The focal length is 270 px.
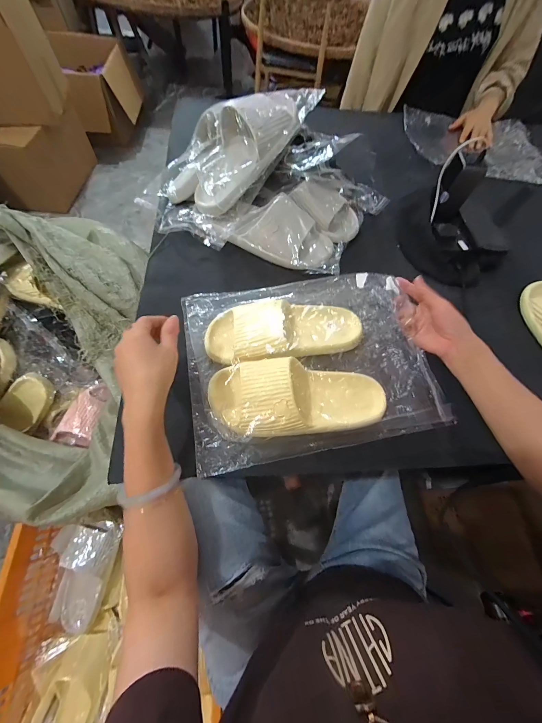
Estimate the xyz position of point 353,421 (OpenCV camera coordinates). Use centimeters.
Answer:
(12.0, 8.7, 39.4)

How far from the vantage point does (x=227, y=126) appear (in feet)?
1.696

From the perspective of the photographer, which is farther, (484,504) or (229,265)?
(484,504)

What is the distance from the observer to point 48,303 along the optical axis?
0.564 m

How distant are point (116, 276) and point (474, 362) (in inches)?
24.85

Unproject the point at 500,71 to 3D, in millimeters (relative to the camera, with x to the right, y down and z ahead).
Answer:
(738, -930, 873)

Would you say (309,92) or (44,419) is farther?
(44,419)

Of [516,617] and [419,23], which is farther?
[419,23]

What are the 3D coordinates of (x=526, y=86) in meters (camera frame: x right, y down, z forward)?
(1.209, -1.300, 1.287)

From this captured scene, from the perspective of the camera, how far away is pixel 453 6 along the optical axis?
0.758 m

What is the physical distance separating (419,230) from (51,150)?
7.476 ft

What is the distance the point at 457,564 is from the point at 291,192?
123.5 cm

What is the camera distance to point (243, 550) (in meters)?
0.351

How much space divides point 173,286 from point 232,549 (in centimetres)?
41.8

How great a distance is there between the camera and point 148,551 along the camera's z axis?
0.283 meters

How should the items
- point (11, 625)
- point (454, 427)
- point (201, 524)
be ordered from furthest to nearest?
1. point (11, 625)
2. point (454, 427)
3. point (201, 524)

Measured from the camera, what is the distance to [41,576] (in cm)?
67.2

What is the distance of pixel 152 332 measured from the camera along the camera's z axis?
1.152 ft

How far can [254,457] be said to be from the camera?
0.367 meters

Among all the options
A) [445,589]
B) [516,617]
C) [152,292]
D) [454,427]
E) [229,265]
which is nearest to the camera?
[454,427]

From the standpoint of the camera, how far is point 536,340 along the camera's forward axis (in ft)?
1.644

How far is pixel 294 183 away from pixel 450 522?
116.1 centimetres

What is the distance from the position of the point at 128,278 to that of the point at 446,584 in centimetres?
149.0
